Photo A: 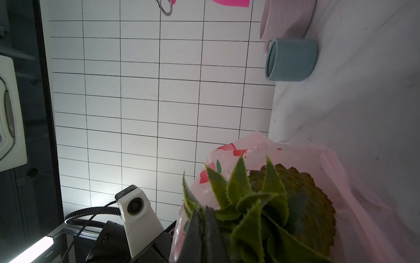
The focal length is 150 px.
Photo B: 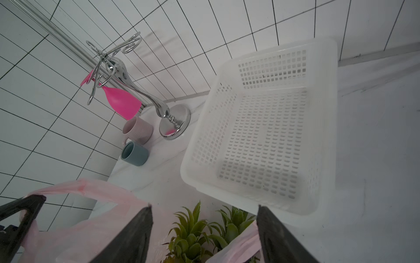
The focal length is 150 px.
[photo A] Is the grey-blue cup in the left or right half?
right
